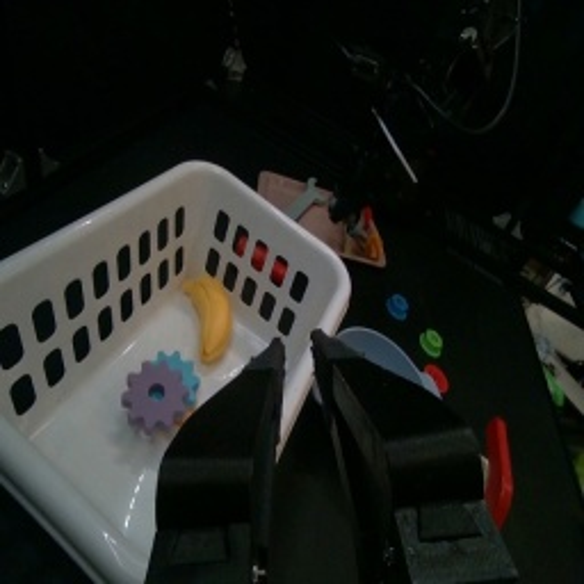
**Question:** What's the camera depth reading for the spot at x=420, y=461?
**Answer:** ~71mm.

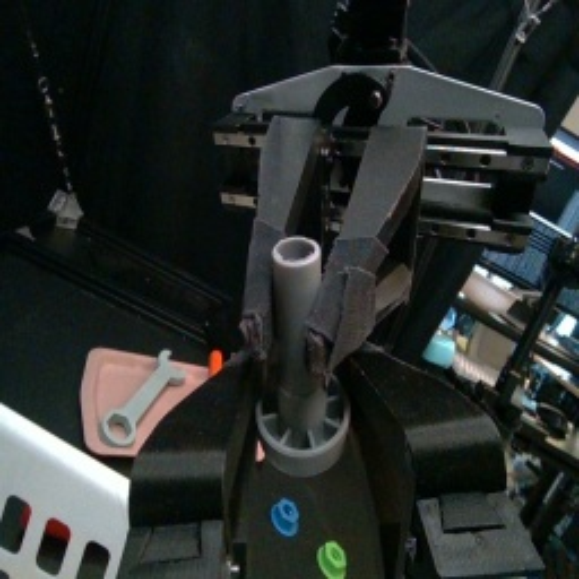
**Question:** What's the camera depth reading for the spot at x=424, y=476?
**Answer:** ~70mm.

